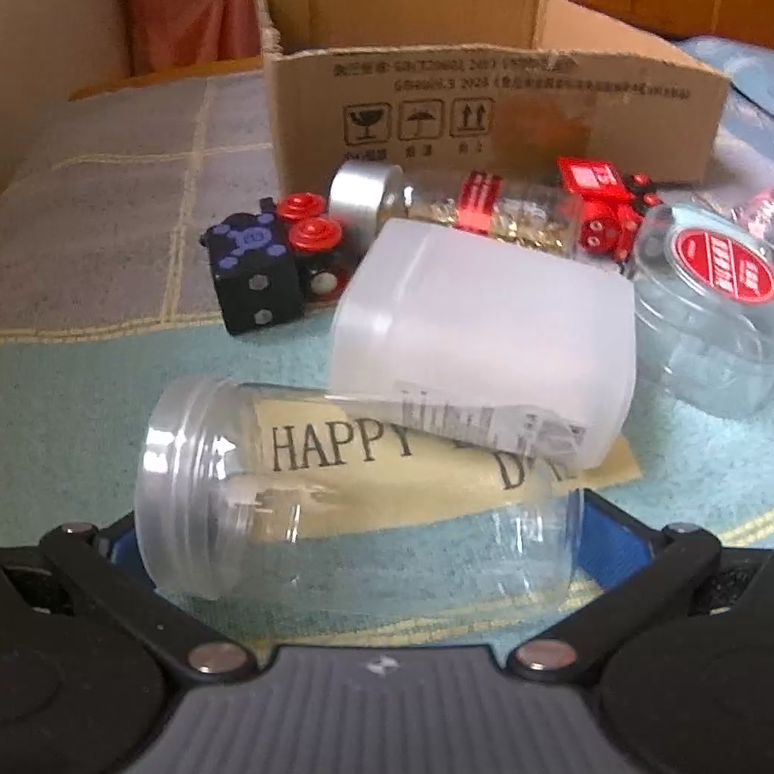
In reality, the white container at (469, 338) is 8.1 cm wide.
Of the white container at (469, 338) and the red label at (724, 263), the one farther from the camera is the red label.
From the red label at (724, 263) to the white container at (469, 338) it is 11.1 cm.
